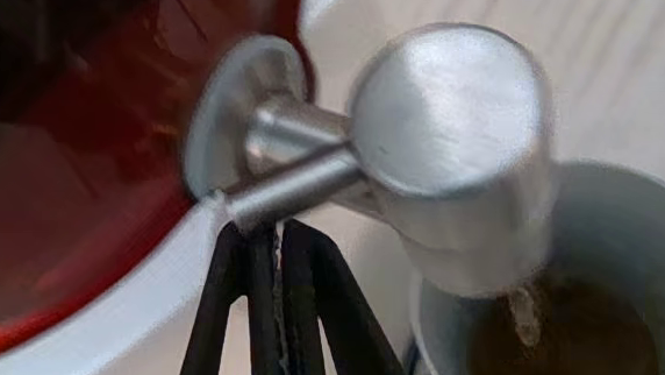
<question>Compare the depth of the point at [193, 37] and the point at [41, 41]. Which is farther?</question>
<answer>point at [193, 37]</answer>
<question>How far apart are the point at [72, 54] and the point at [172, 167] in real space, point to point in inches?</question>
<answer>1</answer>
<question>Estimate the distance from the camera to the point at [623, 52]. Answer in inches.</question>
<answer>16</answer>
